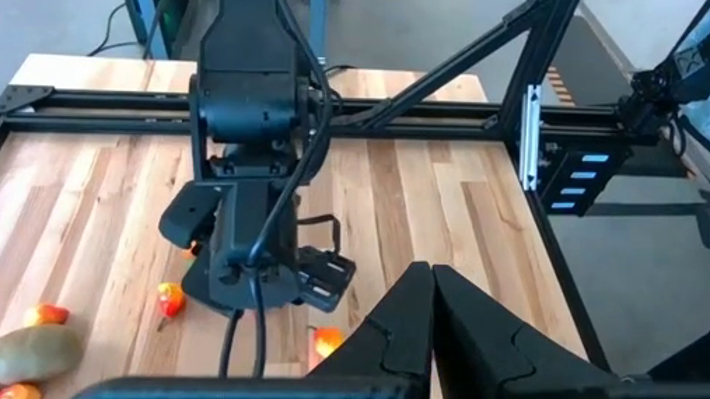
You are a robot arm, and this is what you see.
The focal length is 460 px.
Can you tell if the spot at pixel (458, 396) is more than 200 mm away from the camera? No.
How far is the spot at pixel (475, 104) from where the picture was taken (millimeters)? Its depth is about 754 mm.
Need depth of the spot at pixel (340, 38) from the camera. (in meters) That's 2.515 m.
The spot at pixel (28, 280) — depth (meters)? It's about 0.513 m away.
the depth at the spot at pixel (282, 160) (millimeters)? The spot at pixel (282, 160) sits about 319 mm away.
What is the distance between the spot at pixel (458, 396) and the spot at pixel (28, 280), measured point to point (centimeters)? Somewhere around 57.6 cm.
